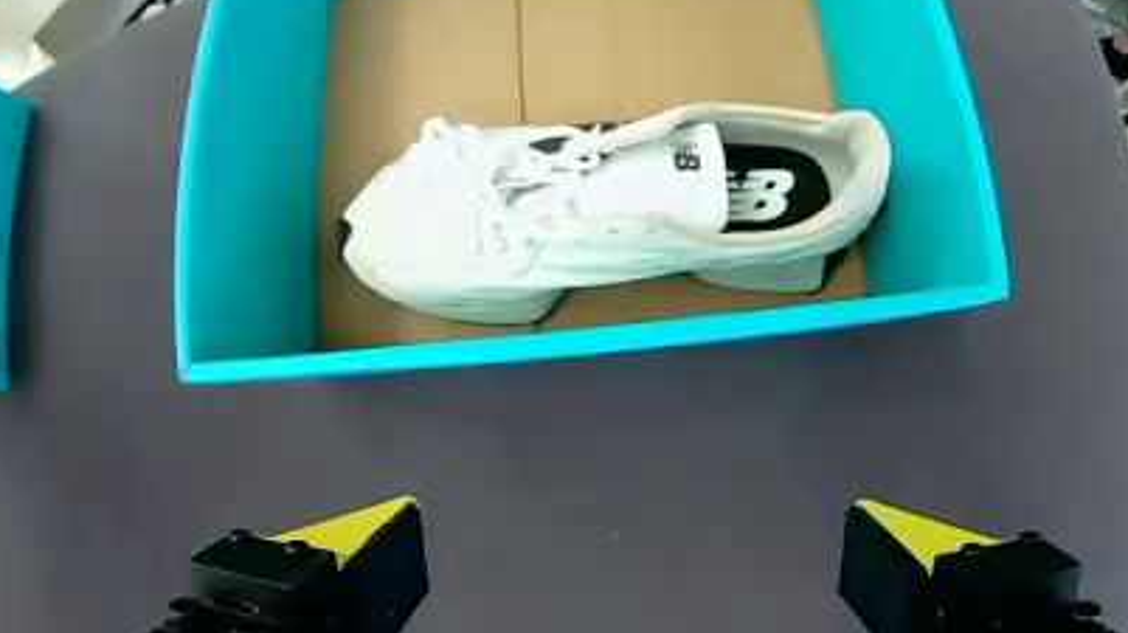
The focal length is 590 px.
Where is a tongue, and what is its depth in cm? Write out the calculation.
Position in the image: (668, 178)
Edges: (580, 178), (724, 178)
Size in the image = 724 - 580 = 144 px
Physical size ≈ 6.5 cm
Depth = focal length × physical size / size in the image = 590 × 6.5 / 144 = 26.6 cm
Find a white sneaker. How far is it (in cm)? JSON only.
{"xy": [530, 237], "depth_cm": 26.4}
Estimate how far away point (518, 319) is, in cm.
32.4
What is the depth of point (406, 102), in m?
0.358
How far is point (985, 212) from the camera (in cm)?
23.0
